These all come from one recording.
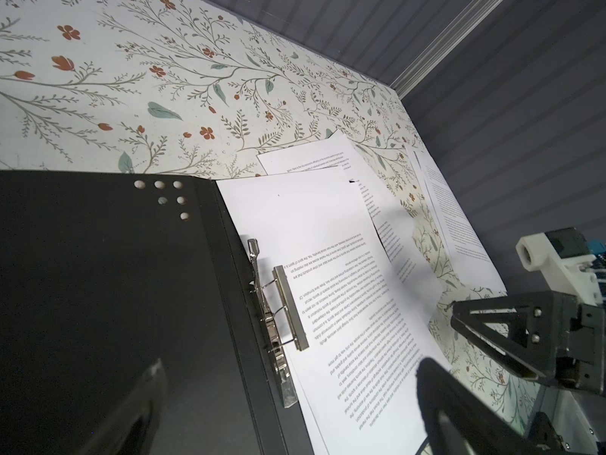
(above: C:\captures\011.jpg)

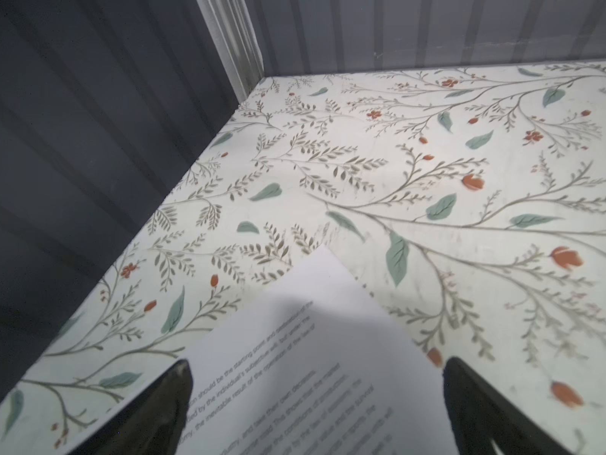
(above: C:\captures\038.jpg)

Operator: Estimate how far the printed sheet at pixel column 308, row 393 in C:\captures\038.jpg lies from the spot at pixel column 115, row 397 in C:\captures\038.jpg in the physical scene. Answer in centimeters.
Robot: 12.3 cm
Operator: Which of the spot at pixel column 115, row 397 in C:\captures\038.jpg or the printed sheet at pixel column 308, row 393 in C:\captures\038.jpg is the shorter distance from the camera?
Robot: The printed sheet at pixel column 308, row 393 in C:\captures\038.jpg
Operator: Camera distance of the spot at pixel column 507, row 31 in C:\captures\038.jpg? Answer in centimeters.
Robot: 28.7 cm
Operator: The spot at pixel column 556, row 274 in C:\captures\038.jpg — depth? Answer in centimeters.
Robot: 14.2 cm
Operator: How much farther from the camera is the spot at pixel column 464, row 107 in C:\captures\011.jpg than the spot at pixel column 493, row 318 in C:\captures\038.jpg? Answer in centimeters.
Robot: 53.9 cm
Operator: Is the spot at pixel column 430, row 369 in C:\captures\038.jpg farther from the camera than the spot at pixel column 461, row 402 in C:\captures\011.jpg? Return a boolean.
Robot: True
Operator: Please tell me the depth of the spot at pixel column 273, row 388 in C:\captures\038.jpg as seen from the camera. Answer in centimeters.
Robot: 14.6 cm
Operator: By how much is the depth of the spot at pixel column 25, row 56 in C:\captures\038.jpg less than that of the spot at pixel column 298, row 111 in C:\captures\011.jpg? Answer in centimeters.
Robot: 18.8 cm
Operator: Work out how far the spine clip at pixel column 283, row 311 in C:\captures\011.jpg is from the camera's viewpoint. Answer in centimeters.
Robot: 23.6 cm
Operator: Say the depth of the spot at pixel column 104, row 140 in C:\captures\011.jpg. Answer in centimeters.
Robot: 20.6 cm
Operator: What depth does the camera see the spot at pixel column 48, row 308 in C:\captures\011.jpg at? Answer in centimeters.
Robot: 14.4 cm
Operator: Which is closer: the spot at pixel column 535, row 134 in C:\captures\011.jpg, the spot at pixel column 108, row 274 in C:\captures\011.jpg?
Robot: The spot at pixel column 108, row 274 in C:\captures\011.jpg
